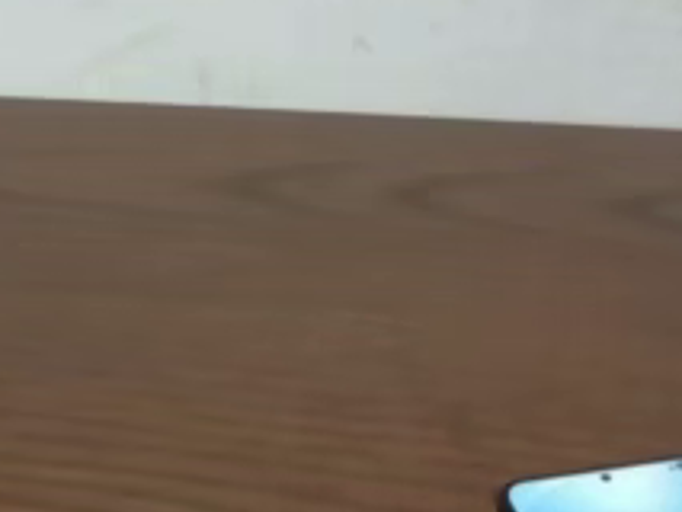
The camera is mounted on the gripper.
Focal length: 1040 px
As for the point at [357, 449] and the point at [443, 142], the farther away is the point at [443, 142].
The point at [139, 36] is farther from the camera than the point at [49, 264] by 14.1cm.
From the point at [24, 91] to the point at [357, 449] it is 35.6cm.
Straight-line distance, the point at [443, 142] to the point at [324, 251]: 14.7cm.
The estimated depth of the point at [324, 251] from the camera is 48.4cm.
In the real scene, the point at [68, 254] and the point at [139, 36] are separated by 18.5cm, point to point.
